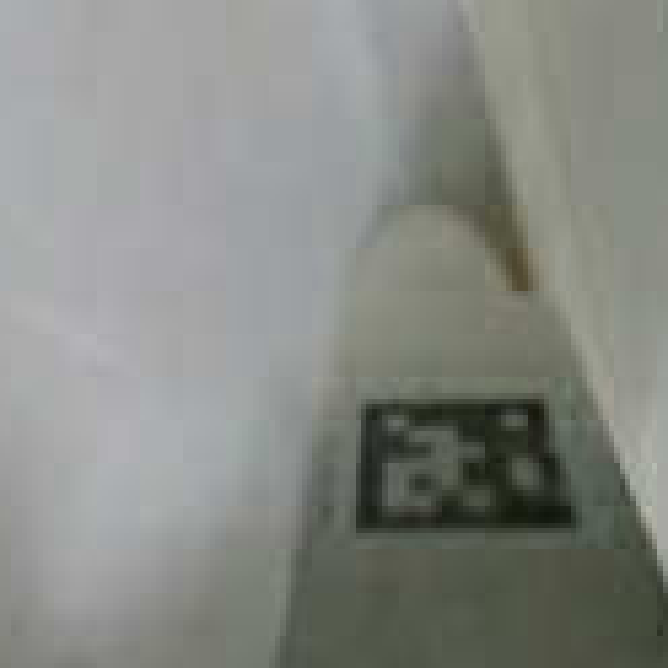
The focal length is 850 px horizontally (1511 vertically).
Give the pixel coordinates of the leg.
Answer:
(471, 638)

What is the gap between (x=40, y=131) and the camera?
139 millimetres

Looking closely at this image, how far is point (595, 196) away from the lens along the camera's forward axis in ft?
0.374

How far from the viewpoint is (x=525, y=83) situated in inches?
4.40

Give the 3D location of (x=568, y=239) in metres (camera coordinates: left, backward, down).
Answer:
(-0.032, -0.115, -0.007)

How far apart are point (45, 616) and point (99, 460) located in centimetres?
1.9

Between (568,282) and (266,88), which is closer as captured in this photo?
(568,282)

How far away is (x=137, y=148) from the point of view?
0.456ft

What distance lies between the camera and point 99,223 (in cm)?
14.1

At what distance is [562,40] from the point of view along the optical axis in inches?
4.36

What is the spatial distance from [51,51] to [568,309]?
8.2cm

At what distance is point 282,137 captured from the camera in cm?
13.8

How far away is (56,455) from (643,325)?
0.096 meters

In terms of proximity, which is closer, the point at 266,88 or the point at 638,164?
the point at 638,164

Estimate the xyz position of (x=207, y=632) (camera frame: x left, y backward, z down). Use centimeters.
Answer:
(2.2, -15.2, 3.0)

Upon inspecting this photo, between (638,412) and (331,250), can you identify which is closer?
(638,412)

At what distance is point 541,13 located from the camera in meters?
0.110
